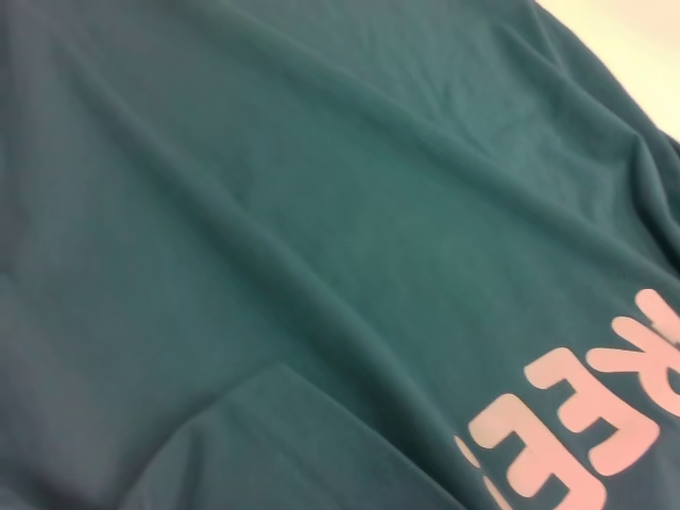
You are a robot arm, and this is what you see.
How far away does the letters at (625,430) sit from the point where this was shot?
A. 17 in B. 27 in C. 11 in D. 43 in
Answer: C. 11 in
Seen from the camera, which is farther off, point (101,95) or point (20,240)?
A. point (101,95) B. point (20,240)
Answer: A. point (101,95)
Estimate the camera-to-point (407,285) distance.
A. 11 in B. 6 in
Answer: A. 11 in
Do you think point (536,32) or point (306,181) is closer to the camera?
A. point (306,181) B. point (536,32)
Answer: A. point (306,181)
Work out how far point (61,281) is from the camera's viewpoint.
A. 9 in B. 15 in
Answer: A. 9 in
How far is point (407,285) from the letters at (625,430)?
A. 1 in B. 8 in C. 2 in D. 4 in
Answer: D. 4 in
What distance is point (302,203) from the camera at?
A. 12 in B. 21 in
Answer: A. 12 in
